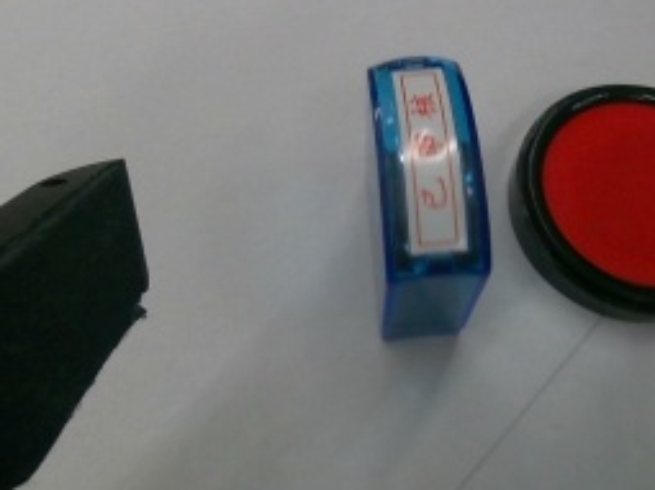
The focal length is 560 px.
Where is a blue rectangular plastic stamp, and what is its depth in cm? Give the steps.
Position in the image: (435, 221)
Edge pixels: (378, 199), (483, 193)
Span in the image = sqrt((483 - 378)^2 + (199 - 193)^2) = 105 px
True span ≈ 2.0 cm
Depth = focal length * true span / span in the image = 560 * 2.0 / 105 = 10.7 cm
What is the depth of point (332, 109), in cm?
17.1
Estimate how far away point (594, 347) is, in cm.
14.5
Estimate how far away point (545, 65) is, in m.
0.18
